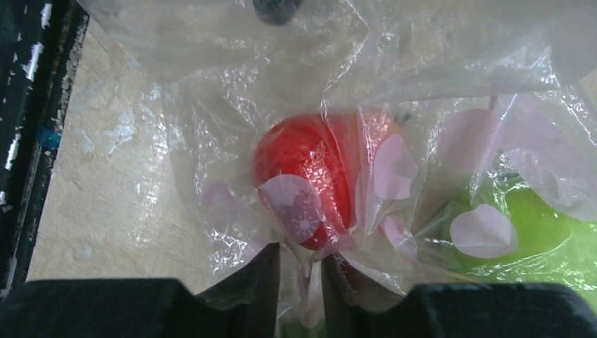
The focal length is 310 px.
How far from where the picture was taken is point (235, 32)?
154mm

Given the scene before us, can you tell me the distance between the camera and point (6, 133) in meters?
0.15

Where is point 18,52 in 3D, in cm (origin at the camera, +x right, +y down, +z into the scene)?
(-13.6, -5.8, 14.5)

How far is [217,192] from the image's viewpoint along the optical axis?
16.1 centimetres

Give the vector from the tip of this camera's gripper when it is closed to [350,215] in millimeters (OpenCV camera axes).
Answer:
(23, -18, -14)

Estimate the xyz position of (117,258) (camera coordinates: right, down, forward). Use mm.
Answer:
(-100, 46, 163)

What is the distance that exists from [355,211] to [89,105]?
0.14 m

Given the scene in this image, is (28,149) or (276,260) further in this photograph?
(28,149)

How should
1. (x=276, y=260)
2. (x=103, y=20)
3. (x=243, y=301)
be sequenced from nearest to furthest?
1. (x=243, y=301)
2. (x=276, y=260)
3. (x=103, y=20)

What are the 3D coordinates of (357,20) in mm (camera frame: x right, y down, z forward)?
(28, -78, 156)

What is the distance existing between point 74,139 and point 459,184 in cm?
20.1

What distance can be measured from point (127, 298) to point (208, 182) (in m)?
0.13

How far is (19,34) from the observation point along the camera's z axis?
14.4 cm

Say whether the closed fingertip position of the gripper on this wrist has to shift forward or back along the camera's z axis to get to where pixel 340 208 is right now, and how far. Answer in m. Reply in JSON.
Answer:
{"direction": "back", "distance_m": 0.021}

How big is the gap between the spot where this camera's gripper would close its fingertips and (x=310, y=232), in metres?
0.03

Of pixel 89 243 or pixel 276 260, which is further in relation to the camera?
pixel 89 243

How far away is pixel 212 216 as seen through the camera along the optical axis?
162 millimetres

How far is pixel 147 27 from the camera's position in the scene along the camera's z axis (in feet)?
0.50

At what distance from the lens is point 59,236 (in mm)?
158

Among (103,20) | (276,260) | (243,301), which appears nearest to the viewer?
(243,301)

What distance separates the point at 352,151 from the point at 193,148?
0.08m

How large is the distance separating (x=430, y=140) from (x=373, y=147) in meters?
0.03

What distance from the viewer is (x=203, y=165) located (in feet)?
0.53

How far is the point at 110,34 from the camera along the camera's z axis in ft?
0.50

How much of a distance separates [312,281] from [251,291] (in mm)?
66

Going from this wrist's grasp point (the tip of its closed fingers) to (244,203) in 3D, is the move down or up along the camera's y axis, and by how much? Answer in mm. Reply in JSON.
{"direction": "up", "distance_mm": 20}
